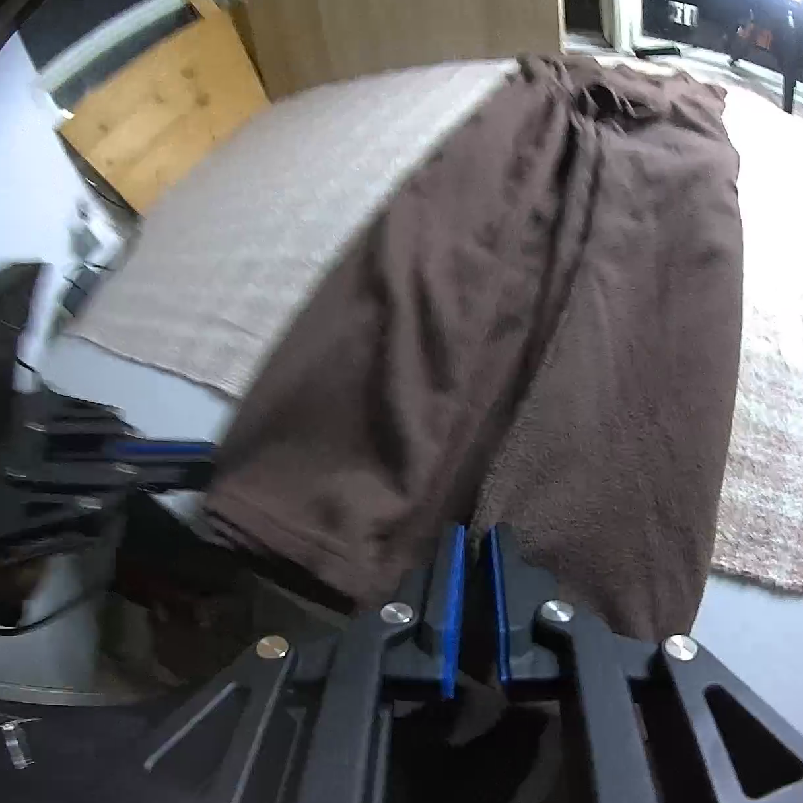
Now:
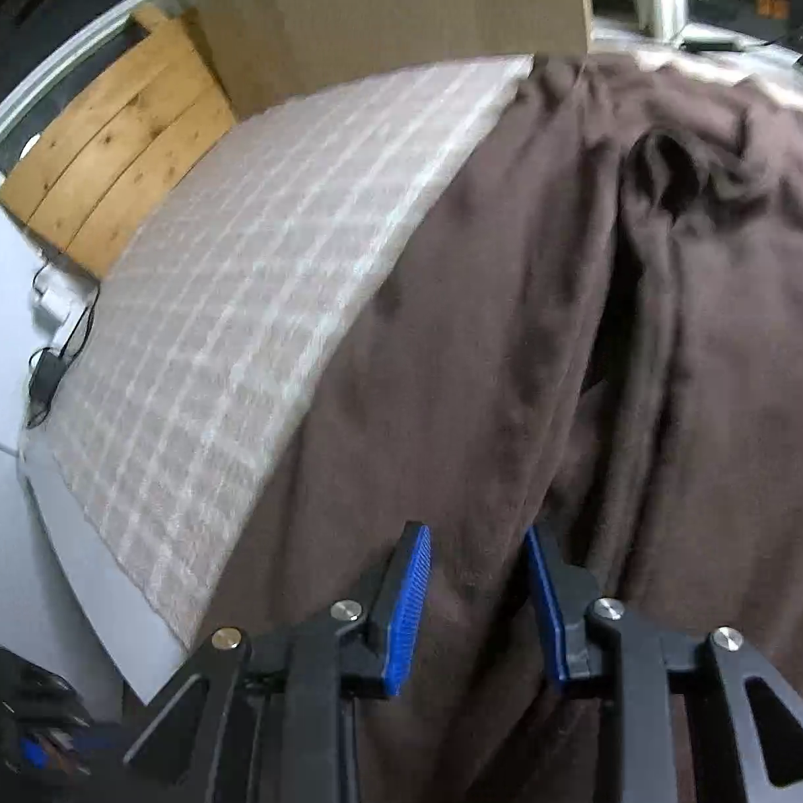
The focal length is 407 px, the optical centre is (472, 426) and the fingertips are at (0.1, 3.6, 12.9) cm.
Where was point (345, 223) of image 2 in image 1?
[351, 178]
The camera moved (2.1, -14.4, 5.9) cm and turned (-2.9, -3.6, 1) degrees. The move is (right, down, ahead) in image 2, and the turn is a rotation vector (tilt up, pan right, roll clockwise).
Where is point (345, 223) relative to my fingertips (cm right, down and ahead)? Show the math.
In image 1: (351, 178)
Lens distortion: too large to triangulate
Depth by eye: about 26.1 cm
Right of the camera: about -9.3 cm
Down from the camera: about -14.9 cm
From the fingertips = (right, down, depth) - fingertips = (-9.3, -14.9, 26.1) - (0.1, 3.6, 12.9) = (-9.4, -18.5, 13.2) cm
Between the fingers? no
